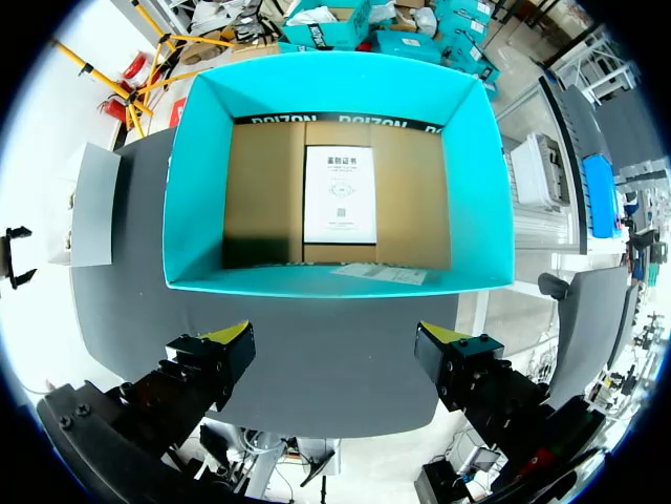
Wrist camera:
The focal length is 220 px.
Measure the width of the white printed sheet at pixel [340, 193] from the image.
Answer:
The white printed sheet at pixel [340, 193] measures 113 mm across.
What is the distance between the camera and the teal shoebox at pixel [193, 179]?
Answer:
Along the camera's viewing axis, the teal shoebox at pixel [193, 179] is 238 mm out.
